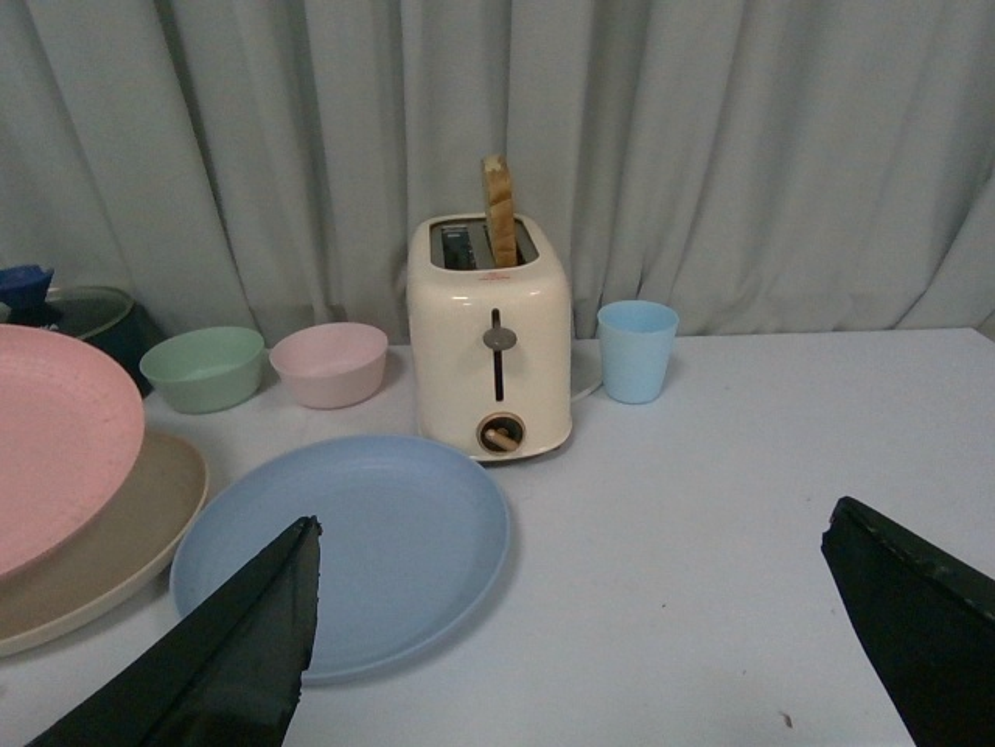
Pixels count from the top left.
Between the pink bowl seen at [319, 382] and the toaster, the greater distance from the camera belongs to the pink bowl.
The width of the toaster is 0.13 metres.
The pink plate seen at [70, 403] appears at a camera distance of 0.43 metres.
